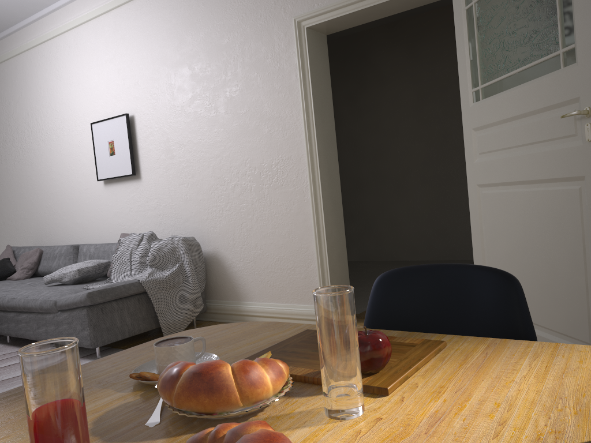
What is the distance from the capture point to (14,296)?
4.06 metres

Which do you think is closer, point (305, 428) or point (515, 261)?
point (305, 428)

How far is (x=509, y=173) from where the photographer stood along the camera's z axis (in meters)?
2.58

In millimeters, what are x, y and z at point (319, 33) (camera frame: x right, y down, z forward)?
(25, -1386, 3750)

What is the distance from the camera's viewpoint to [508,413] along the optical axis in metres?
0.54

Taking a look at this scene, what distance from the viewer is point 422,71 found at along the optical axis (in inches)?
262

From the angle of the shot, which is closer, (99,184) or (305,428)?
(305,428)

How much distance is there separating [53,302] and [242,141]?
1819 millimetres

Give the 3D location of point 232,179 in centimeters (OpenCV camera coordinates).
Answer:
(-68, -34, 415)

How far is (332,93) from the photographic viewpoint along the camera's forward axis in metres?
7.43

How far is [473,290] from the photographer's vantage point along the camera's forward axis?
1.13 meters

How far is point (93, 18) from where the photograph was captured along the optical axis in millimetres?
4949

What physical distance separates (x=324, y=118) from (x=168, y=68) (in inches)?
63.8

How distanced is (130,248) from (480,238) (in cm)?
275

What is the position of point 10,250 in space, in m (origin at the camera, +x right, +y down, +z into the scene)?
(-3.29, 0.31, 5.51)

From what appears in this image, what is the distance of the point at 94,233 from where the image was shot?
5299mm

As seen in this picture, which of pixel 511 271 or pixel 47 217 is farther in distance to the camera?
pixel 47 217

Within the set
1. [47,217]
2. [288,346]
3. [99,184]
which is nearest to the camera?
[288,346]

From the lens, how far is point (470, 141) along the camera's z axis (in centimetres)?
293

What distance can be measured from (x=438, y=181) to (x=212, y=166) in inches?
136

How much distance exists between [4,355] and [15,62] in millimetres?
3620

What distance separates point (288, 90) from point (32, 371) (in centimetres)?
350

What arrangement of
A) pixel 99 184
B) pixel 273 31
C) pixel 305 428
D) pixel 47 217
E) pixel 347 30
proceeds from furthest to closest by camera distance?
pixel 347 30 → pixel 47 217 → pixel 99 184 → pixel 273 31 → pixel 305 428
